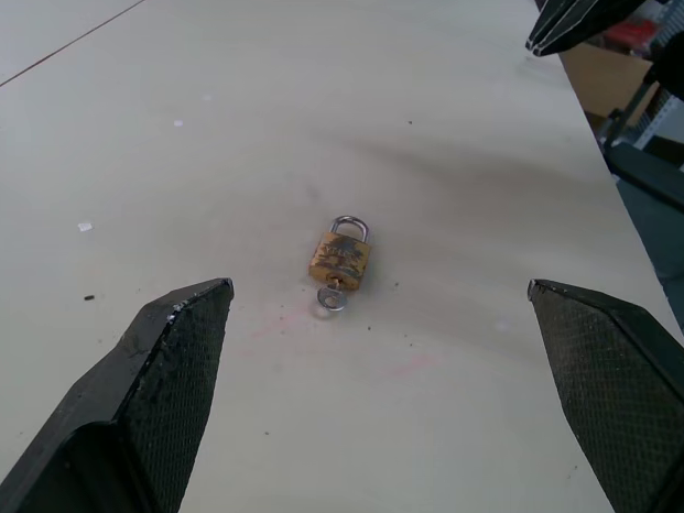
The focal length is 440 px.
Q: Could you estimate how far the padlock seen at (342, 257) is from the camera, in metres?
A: approximately 0.188 metres
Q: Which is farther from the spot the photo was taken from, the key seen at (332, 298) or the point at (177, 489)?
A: the key seen at (332, 298)
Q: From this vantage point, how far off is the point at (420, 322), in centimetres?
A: approximately 17.9 centimetres
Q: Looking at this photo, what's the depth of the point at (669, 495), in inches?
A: approximately 2.4 inches
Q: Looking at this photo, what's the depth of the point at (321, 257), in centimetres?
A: approximately 18.7 centimetres
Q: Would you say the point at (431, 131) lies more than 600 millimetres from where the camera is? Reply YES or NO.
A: NO
